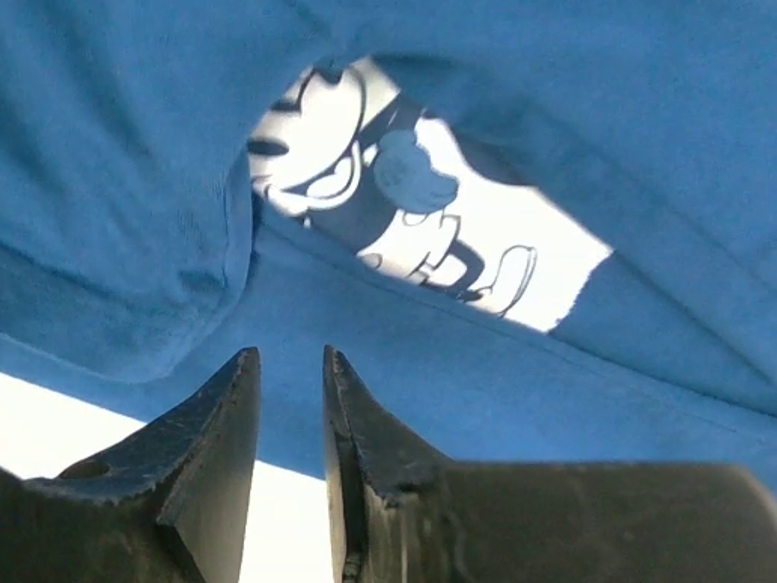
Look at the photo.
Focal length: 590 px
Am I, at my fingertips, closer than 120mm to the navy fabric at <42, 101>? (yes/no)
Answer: Yes.
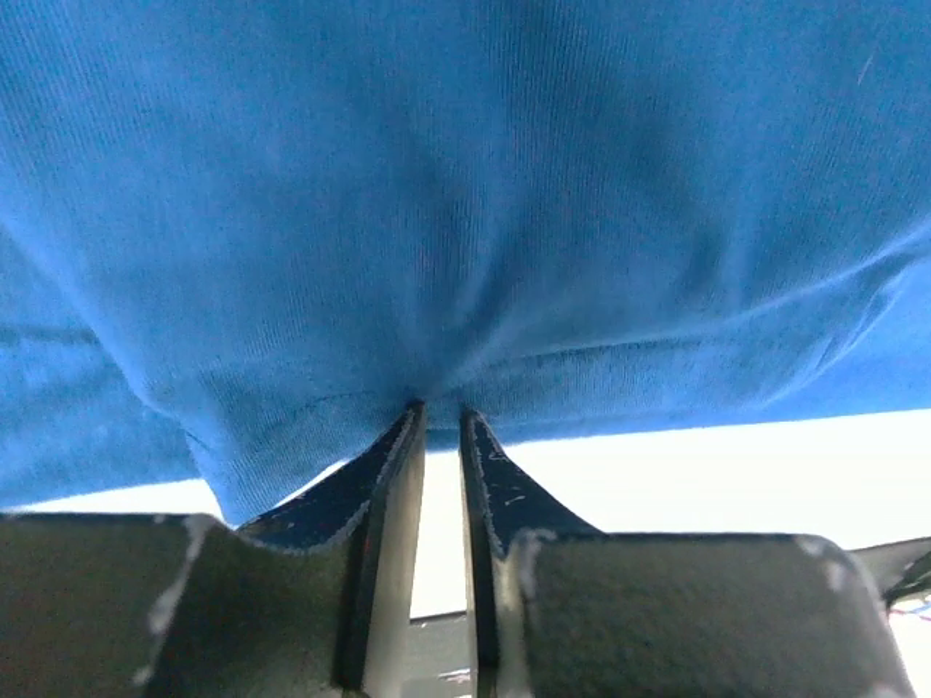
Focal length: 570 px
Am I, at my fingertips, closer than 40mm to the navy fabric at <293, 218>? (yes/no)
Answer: No.
